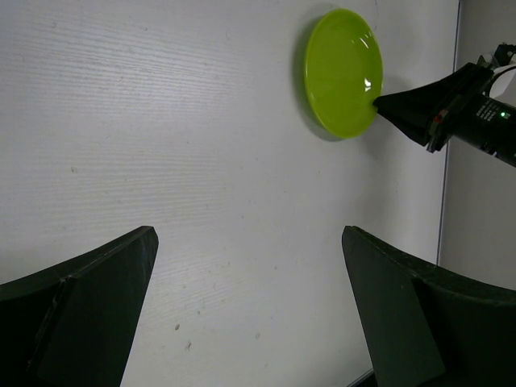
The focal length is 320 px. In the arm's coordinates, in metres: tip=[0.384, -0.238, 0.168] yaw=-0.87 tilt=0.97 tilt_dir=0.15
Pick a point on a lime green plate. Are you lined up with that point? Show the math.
Lime green plate: at (343, 58)
Where the gripper would land if lowered vertically: (145, 202)
Gap right in the picture ≈ 0.244 m
Gap up in the picture ≈ 0.162 m
Picture right, in the arm's axes = (cos(yaw), sin(yaw)) = (cos(-0.87), sin(-0.87)) = (0.645, -0.764)
Picture up, in the arm's axes = (-sin(yaw), cos(yaw)) = (0.764, 0.645)
Move = gap right * picture right + gap up * picture up = 0.244 * (0.645, -0.764) + 0.162 * (0.764, 0.645) = (0.281, -0.082) m
New position = tip + move = (0.384, -0.238) + (0.281, -0.082) = (0.665, -0.320) m
Length of the move = sqrt(0.281^2 + (-0.082)^2) = 0.293 m
Lined up (within 0.02 m)? 0.293 >= 0.02, so no
